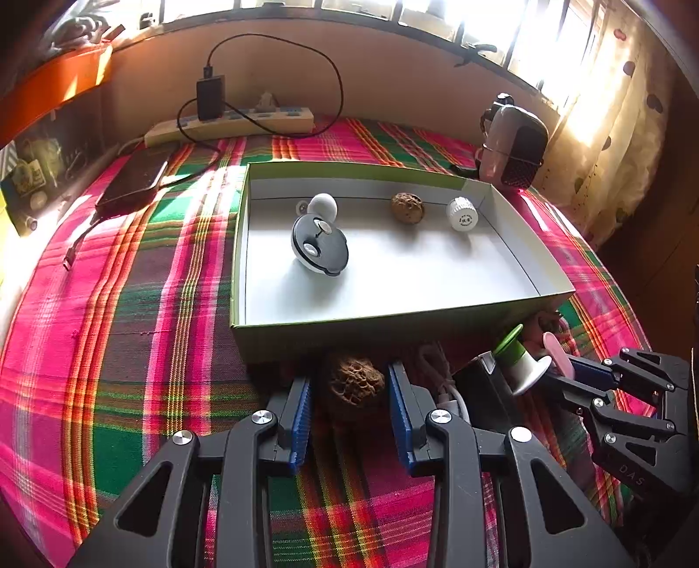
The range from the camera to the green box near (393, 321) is 11.6 centimetres.
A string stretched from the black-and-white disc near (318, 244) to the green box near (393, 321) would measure 7.0 centimetres.
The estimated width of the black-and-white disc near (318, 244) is 4.0 centimetres.
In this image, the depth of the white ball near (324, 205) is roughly 17.7 centimetres.
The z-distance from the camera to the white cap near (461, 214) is 21.3 centimetres.
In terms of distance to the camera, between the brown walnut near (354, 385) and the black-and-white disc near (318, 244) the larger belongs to the black-and-white disc.
